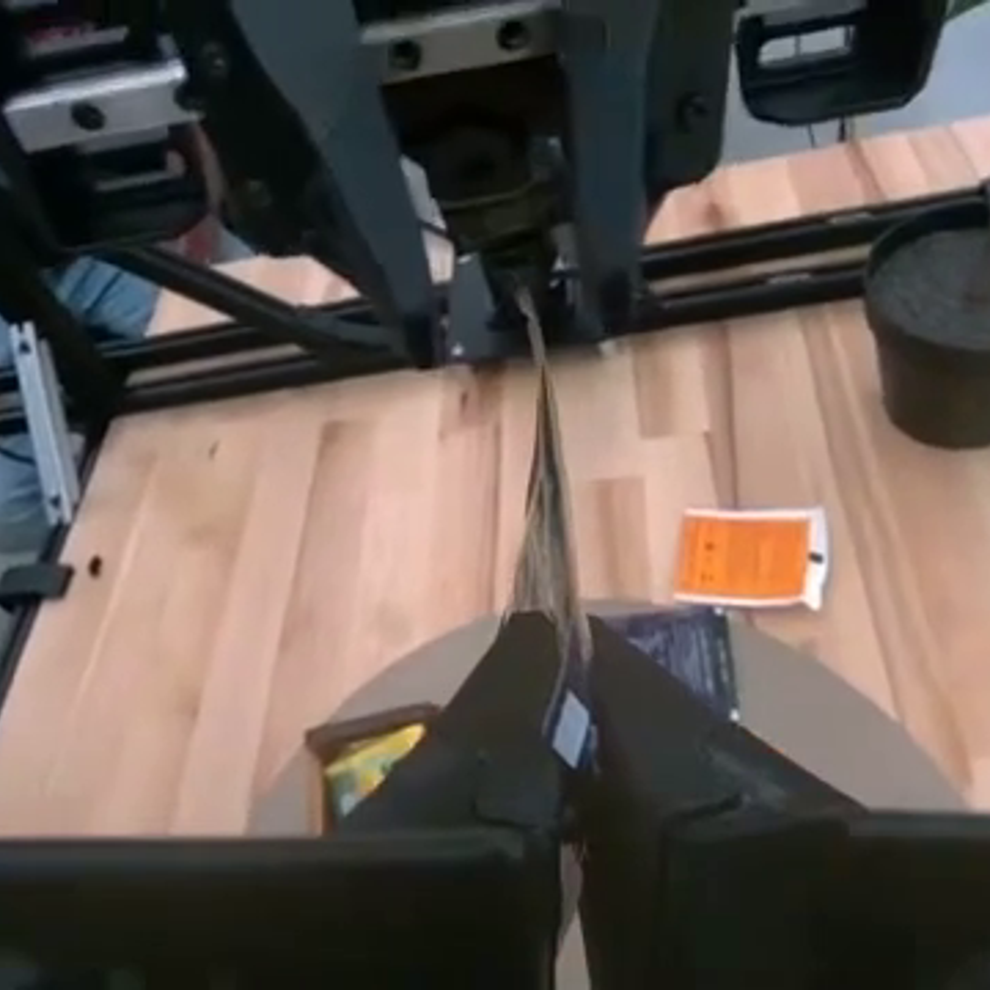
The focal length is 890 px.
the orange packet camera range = 50.6 cm.
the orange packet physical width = 8.1 cm.
